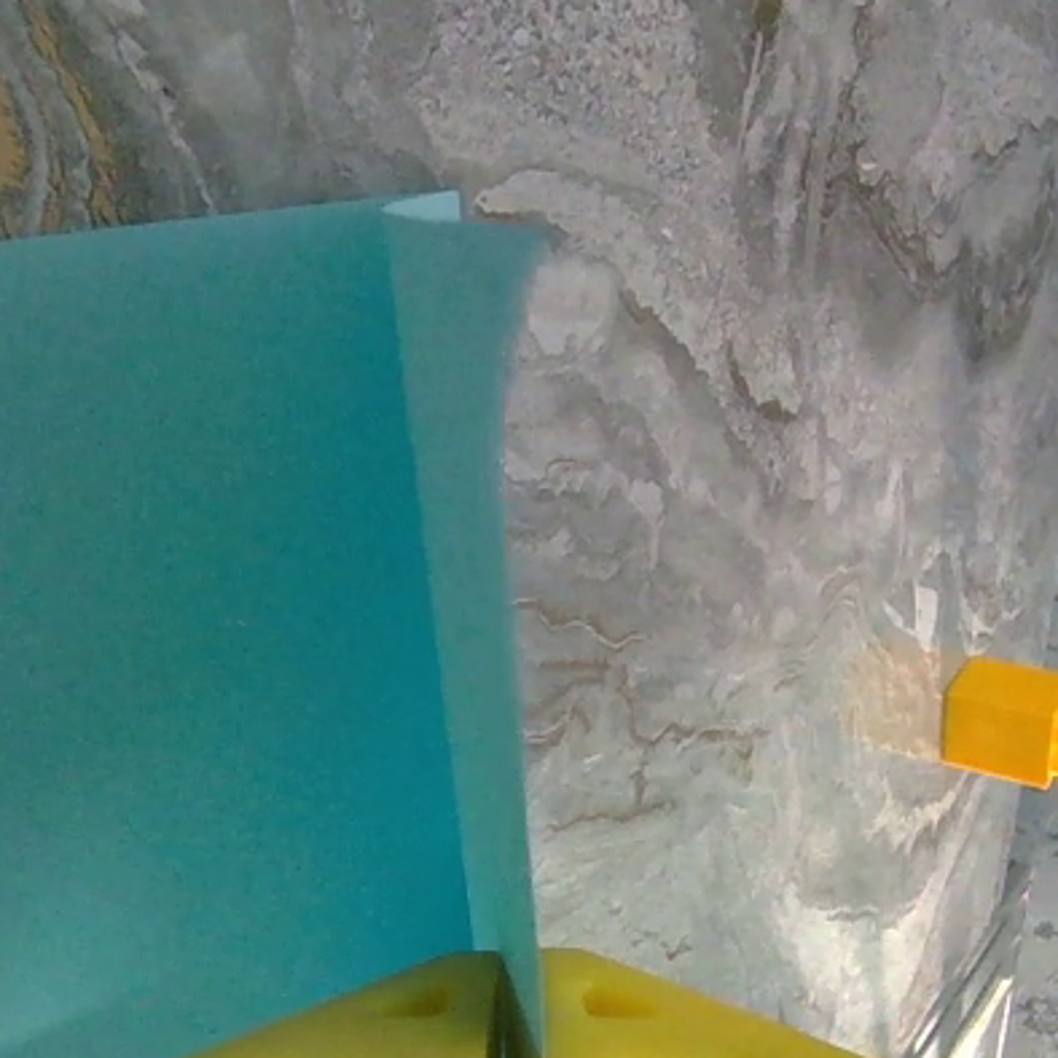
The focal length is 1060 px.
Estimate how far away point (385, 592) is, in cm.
12.7
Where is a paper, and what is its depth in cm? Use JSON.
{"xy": [38, 535], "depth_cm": 9.6}
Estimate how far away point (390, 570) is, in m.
0.127
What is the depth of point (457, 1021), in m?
0.076
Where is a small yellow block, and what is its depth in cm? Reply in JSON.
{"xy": [1011, 715], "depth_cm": 38.1}
